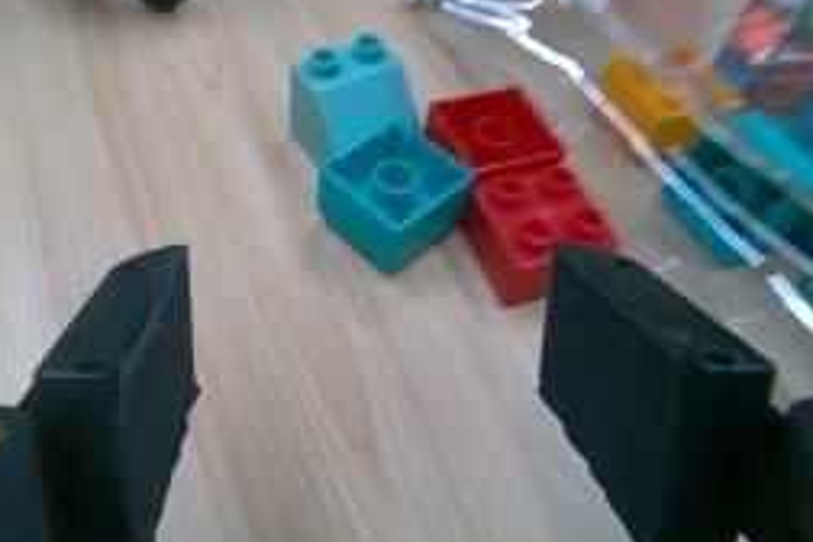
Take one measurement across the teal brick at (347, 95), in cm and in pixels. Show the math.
True span ~ 3.7 cm
Edge pixels: (292, 115), (405, 76)
Span in pixels = sqrt((405 - 292)**2 + (115 - 76)**2) = 120 px
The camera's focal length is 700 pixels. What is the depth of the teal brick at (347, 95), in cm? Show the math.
Depth = focal length * true span / span in pixels = 700 * 3.7 / 120 = 21.6 cm
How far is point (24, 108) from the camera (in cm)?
24.3
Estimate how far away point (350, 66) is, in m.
0.216
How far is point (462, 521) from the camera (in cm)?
16.1
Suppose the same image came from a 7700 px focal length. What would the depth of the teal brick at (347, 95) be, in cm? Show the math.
Depth = focal length * true span / span in pixels = 7700 * 3.7 / 120 = 237.4 cm
